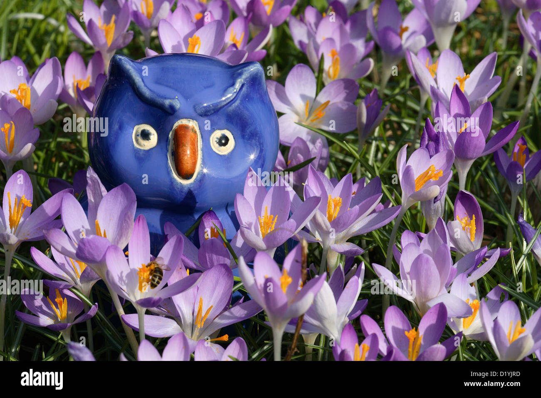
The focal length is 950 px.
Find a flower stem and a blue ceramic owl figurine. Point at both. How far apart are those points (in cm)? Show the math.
Flower stem: pixel (390, 253), depth ≈ 48.5 cm
Blue ceramic owl figurine: pixel (184, 135), depth ≈ 46.0 cm
Gap in the image plane ≈ 11.8 cm
Depth gap = 48.5 − 46.0 = 2.5 cm
Total distance = √(gap in the image plane² + depth gap²) = √(11.8² + 2.5²) = 12.1 cm
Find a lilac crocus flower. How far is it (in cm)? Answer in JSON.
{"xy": [199, 309], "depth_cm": 44.0}
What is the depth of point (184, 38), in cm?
57.5
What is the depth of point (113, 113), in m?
0.476
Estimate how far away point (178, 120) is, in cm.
46.6
